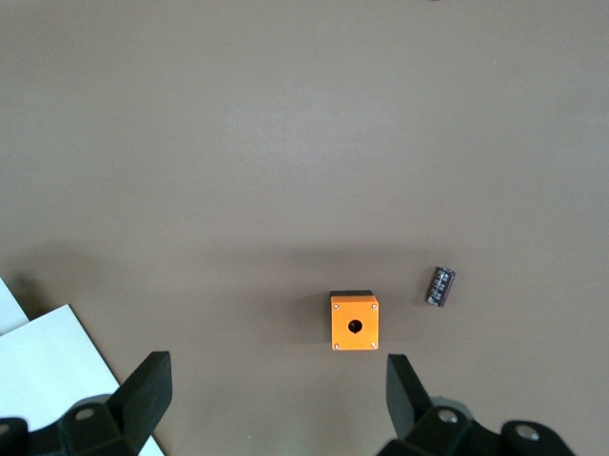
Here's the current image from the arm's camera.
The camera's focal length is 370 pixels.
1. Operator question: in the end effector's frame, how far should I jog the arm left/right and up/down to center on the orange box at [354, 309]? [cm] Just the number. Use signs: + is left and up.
(-8.8, -11.1)
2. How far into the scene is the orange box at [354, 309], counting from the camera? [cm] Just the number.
57.3
